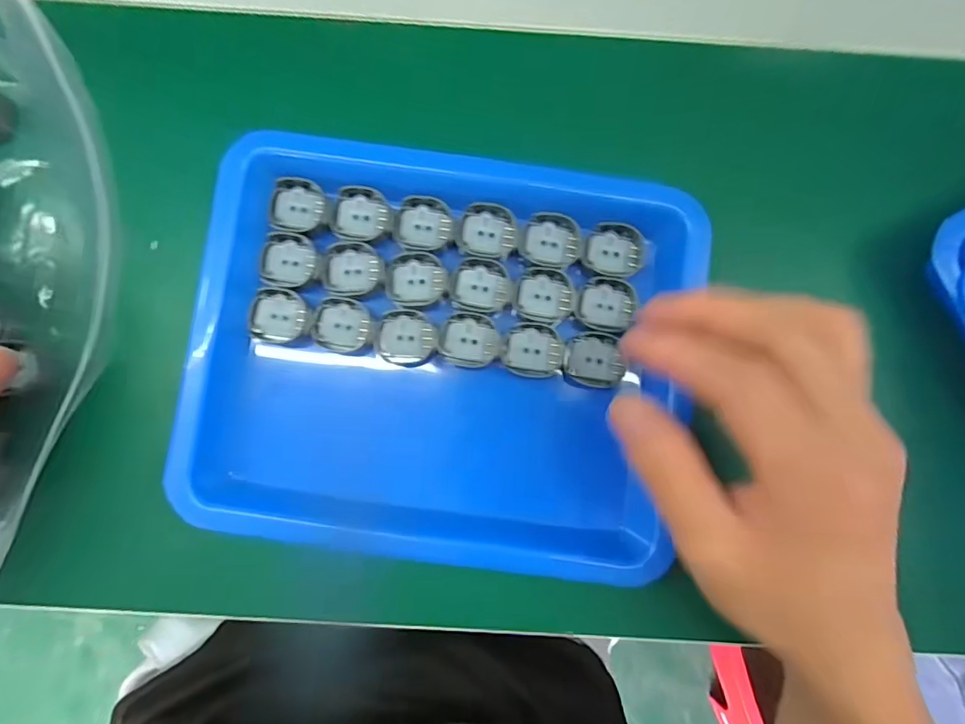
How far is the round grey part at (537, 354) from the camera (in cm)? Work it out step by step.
Edge pixels: (504, 350), (564, 350)
Physical size ≈ 2.8 cm
Apparent size = 564 − 504 = 60 px
Focal length ≈ 490 px
Distance from the camera = focal length × physical size / apparent size = 490 × 2.8 / 60 = 22.9 cm
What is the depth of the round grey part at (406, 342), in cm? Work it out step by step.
Edge pixels: (376, 339), (437, 339)
Physical size ≈ 2.8 cm
Apparent size = 437 − 376 = 61 px
Distance from the camera = focal length × physical size / apparent size = 490 × 2.8 / 61 = 22.5 cm
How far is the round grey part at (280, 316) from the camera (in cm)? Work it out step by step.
Edge pixels: (250, 316), (310, 316)
Physical size ≈ 2.8 cm
Apparent size = 310 − 250 = 60 px
Distance from the camera = focal length × physical size / apparent size = 490 × 2.8 / 60 = 22.9 cm
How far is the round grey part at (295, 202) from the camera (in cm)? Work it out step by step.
Edge pixels: (270, 207), (327, 207)
Physical size ≈ 2.7 cm
Apparent size = 327 − 270 = 57 px
Distance from the camera = focal length × physical size / apparent size = 490 × 2.7 / 57 = 23.2 cm
